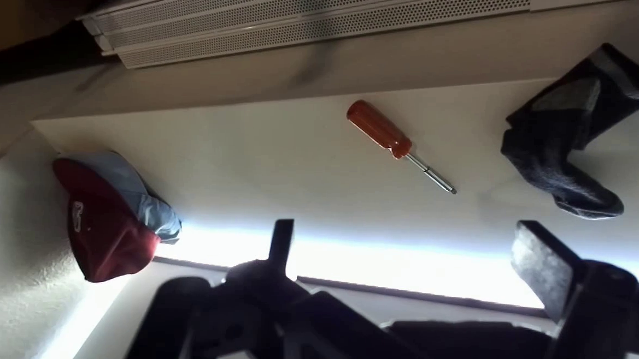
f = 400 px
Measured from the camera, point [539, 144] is 39.0 centimeters away.
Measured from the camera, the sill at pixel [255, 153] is 60.4 centimeters away.
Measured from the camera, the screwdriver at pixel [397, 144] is 47.9 centimeters away.
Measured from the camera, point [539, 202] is 49.7 centimeters away.
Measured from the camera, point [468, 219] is 56.3 centimeters away.
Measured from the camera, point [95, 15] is 73.8 centimeters away.
